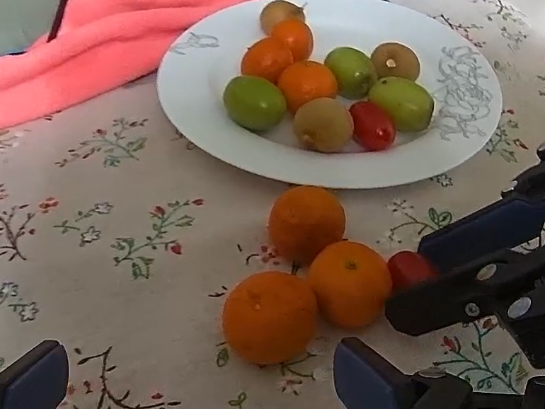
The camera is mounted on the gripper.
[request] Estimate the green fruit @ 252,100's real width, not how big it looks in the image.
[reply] 1.3 inches
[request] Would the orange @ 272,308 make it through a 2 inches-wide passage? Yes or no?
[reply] yes
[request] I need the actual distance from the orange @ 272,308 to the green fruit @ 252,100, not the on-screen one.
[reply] 4.9 inches
